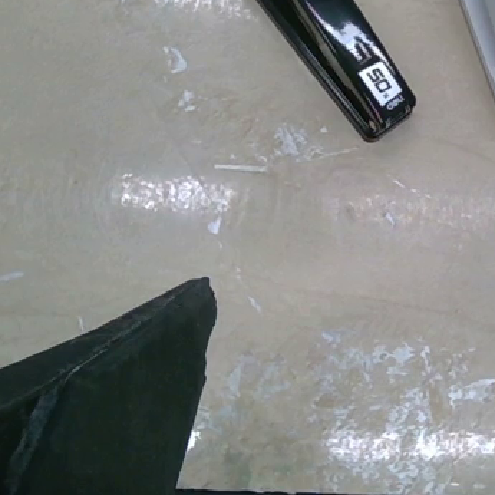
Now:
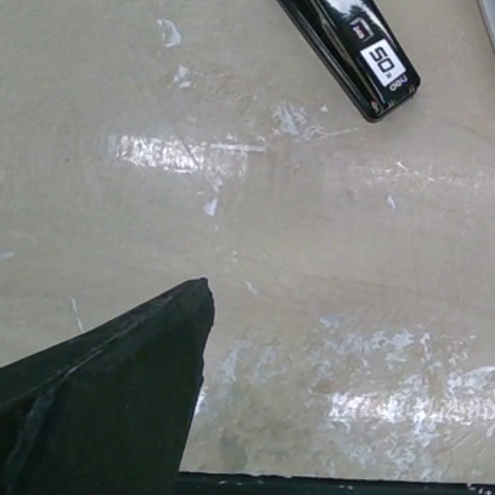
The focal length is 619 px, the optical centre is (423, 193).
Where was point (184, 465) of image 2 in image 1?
[187, 480]
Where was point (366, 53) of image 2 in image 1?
[364, 74]
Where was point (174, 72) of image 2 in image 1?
[179, 97]
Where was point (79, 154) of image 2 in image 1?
[87, 176]
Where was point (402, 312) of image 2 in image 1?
[402, 326]
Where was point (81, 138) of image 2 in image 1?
[89, 161]
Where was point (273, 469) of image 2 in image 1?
[277, 486]
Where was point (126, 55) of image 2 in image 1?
[134, 81]
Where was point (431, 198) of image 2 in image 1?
[428, 214]
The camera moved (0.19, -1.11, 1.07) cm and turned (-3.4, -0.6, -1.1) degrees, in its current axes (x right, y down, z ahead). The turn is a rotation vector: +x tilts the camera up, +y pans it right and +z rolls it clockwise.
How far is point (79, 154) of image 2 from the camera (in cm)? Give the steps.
Same point in image 1: (87, 176)
Lens distortion: small
With the camera's turn undone = (87, 176) rotated by (3.4, 0.6, 1.1) degrees = (95, 133)
Disparity in y = 133 - 154 = -21 px
Pixels from centre = 133 - 193 = -60 px
Depth = (focal length * move down - pixels from centre * move ahead) / disparity = (619 * (-1.11) - (-60) * 1.07) / (-21) = (-687.09 - (-64.2)) / (-21) = -622.89 / (-21) = 29.7 cm
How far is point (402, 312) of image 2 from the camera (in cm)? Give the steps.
Same point in image 1: (402, 326)
Lens distortion: small
With the camera's turn undone = (402, 326) rotated by (3.4, 0.6, 1.1) degrees = (407, 288)
Disparity in y = 288 - 312 = -24 px
Pixels from centre = 288 - 193 = 95 px
Depth = (focal length * move down - pixels from centre * move ahead) / disparity = (619 * (-1.11) - 95 * 1.07) / (-24) = (-687.09 - 101.65) / (-24) = -788.74 / (-24) = 32.9 cm
